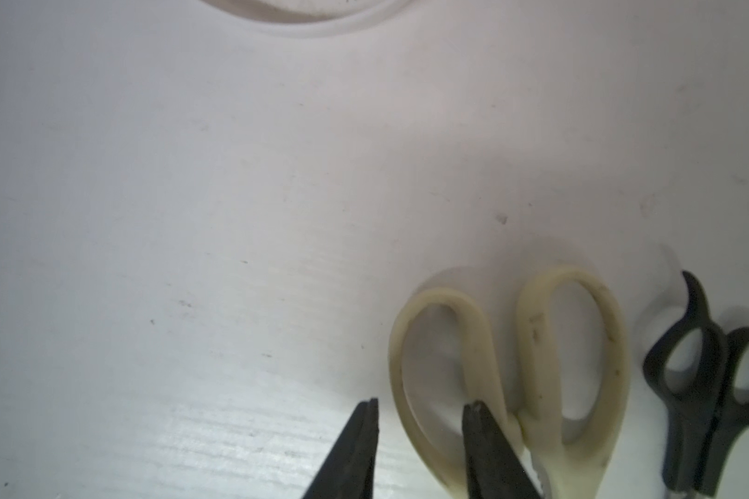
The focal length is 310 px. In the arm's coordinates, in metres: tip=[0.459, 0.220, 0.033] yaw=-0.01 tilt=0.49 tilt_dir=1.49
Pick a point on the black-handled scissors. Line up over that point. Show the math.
Black-handled scissors: at (708, 418)
Going straight down, the gripper lands at: (415, 391)
Gap right in the image ~ 0.106 m
Gap up in the image ~ -0.008 m
Image right, in the arm's axes = (cos(yaw), sin(yaw)) = (cos(-0.01), sin(-0.01)) = (1.000, -0.010)
Image up, in the arm's axes = (-sin(yaw), cos(yaw)) = (0.010, 1.000)
Move = gap right * image right + gap up * image up = 0.106 * (1.000, -0.010) + (-0.008) * (0.010, 1.000) = (0.106, -0.009) m
Goal = tip + move = (0.459, 0.220) + (0.106, -0.009) = (0.565, 0.211) m
Length of the move = sqrt(0.106**2 + (-0.009)**2) = 0.106 m
Lined up before moving (within 0.02 m)? 0.106 >= 0.02, so no
